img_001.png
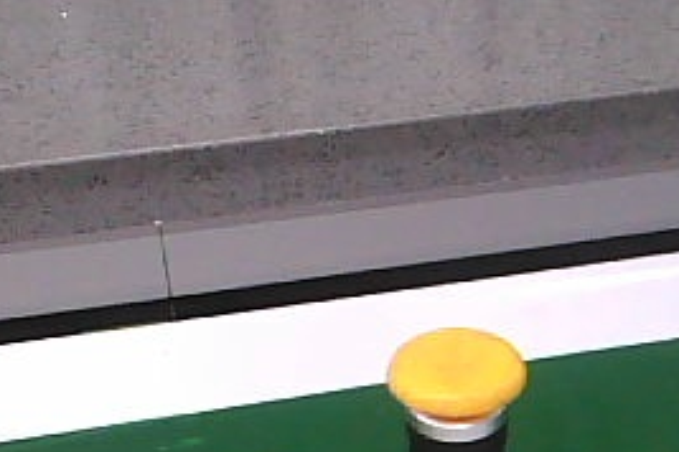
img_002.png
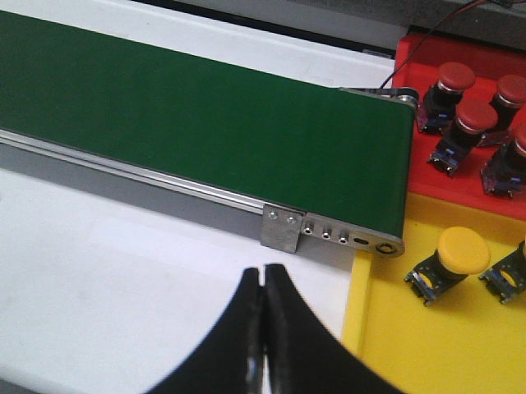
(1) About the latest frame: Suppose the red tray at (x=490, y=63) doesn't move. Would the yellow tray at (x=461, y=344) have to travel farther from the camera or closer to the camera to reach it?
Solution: Farther.
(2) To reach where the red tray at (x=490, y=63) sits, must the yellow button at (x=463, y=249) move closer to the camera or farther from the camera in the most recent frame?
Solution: Farther.
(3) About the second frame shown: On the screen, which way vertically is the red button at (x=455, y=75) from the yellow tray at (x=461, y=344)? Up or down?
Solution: Up.
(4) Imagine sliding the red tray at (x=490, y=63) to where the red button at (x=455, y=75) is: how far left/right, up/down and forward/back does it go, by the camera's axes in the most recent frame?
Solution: Left: 0.091 m / down: 0.043 m / back: 0.100 m.
